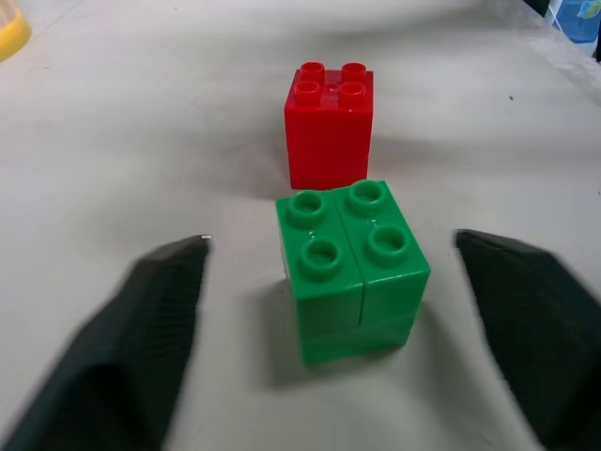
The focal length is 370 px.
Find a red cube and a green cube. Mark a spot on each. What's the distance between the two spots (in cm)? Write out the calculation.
Red cube: pixel (329, 110), depth ≈ 11.8 cm
Green cube: pixel (391, 260), depth ≈ 7.9 cm
Gap across the image ≈ 4.5 cm
Depth gap = 11.8 − 7.9 = 3.9 cm
Straight-line distance = √(gap across the image² + depth gap²) = √(4.5² + 3.9²) = 6.0 cm
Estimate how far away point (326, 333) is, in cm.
8.6
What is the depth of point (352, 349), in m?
0.094
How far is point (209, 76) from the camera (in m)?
0.209
